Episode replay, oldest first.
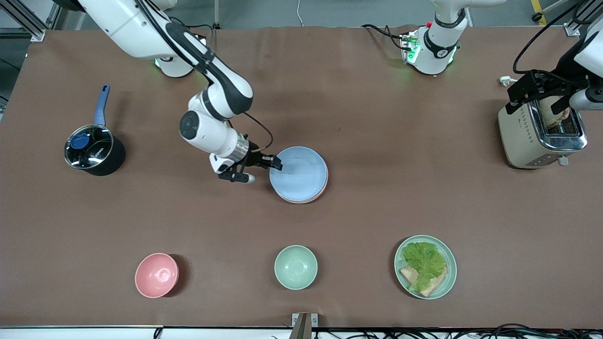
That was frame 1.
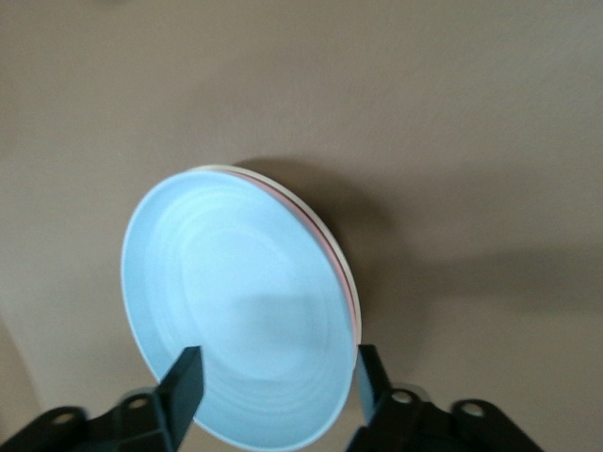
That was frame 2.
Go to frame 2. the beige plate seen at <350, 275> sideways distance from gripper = Right: 39 millimeters
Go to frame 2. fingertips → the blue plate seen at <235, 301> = 101 millimeters
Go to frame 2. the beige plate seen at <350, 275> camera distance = 216 millimeters
